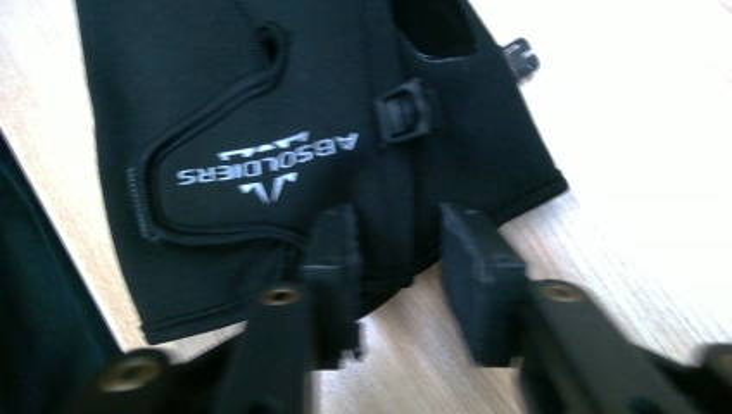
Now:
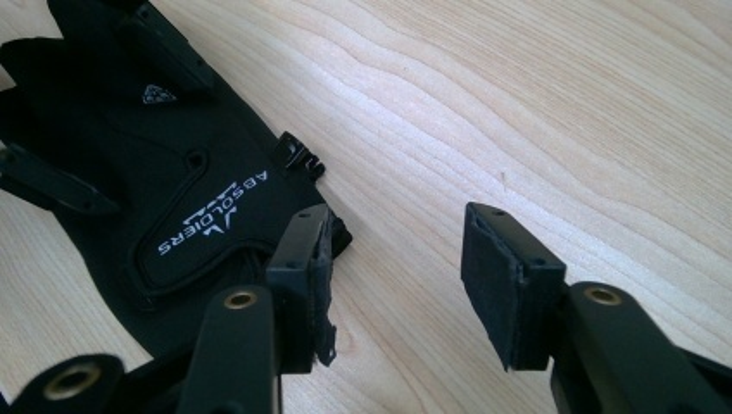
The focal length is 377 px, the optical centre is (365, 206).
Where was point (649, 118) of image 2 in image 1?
out of view
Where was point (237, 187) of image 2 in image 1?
moved
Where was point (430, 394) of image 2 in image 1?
out of view
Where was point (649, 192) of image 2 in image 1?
out of view
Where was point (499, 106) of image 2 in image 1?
out of view
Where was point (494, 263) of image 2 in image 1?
on the gripper
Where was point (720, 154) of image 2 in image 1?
out of view
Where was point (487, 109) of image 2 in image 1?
out of view
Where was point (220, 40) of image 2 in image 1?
out of view
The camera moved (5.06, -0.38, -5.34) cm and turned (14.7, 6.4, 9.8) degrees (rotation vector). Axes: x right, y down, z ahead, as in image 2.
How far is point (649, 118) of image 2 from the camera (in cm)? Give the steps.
In image 1: out of view, so can't triangulate
Depth by eye ≈ 17.7 cm
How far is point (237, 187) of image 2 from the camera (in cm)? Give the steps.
In image 1: it moved, so can't triangulate
Depth by eye ≈ 16.4 cm
